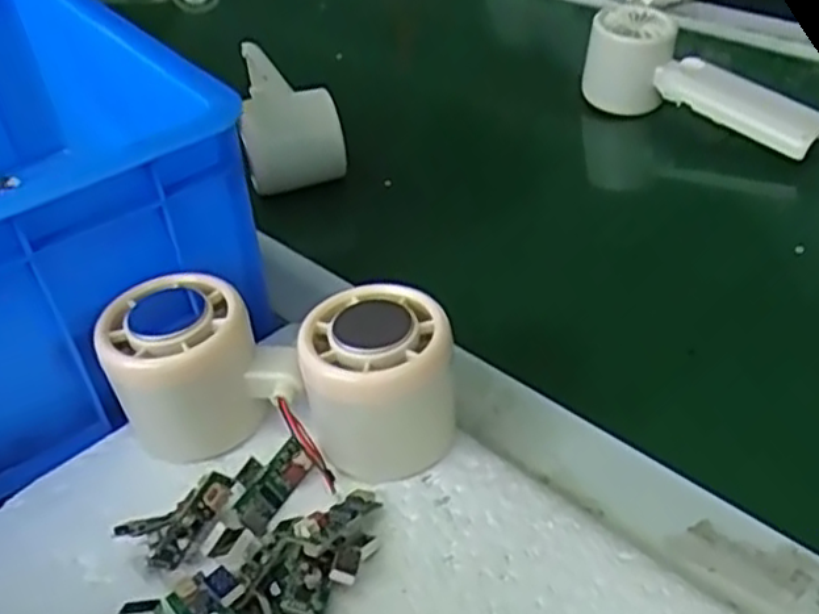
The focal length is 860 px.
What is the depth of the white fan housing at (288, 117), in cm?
53.4
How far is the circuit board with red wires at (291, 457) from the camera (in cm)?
32.2
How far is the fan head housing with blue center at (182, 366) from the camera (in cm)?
34.2
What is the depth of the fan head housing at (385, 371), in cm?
32.8
